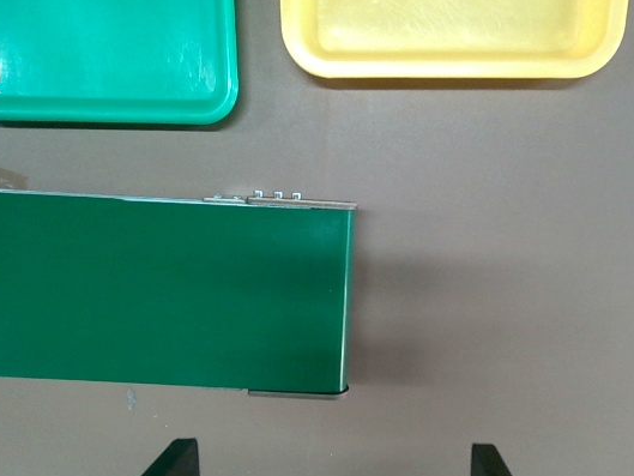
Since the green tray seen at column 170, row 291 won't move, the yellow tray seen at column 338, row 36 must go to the left in the image to meet it.
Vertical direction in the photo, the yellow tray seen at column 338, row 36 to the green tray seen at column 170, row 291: down.
